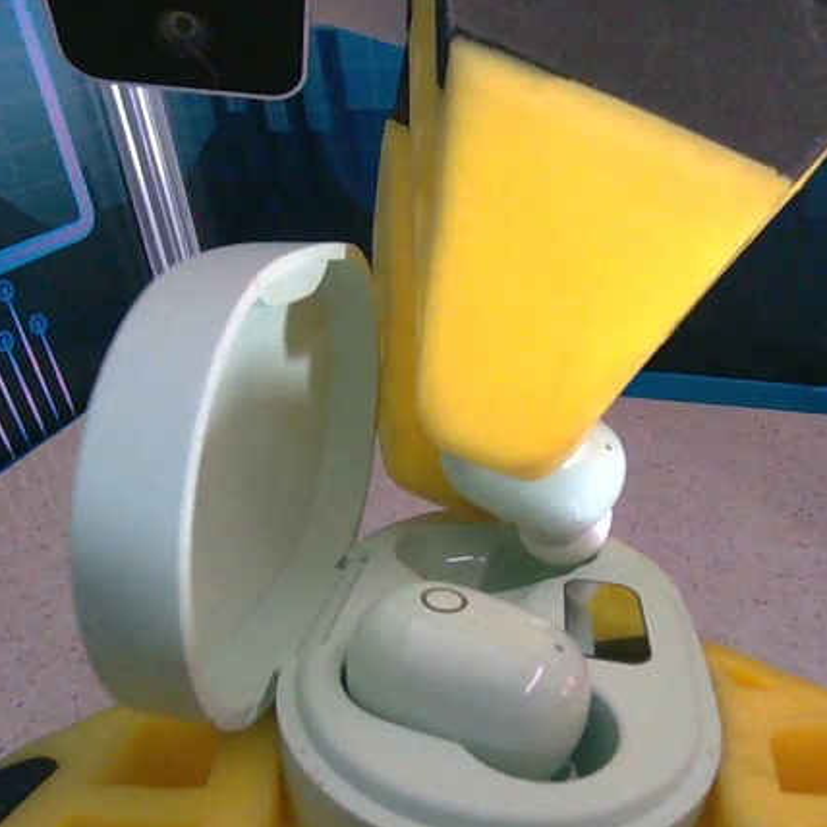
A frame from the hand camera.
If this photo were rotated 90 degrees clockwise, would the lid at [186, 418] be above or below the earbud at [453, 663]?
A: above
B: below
A
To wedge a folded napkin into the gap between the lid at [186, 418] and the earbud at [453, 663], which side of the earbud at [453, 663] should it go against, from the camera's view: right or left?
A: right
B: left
B
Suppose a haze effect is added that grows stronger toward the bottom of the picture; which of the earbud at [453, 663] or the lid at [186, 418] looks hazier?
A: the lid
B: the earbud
B
